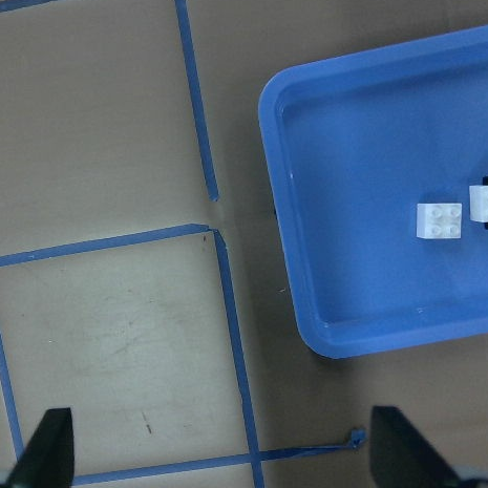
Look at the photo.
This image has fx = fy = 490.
so is the blue tray near (x=378, y=131) left of the tool tip or what
Yes or no?
no
would 800 millimeters of forward travel leave the gripper short of the blue tray near (x=378, y=131)
Yes or no?
no
Which vertical way does the arm shift, in its camera's picture, to aim straight at the blue tray near (x=378, y=131)?
up
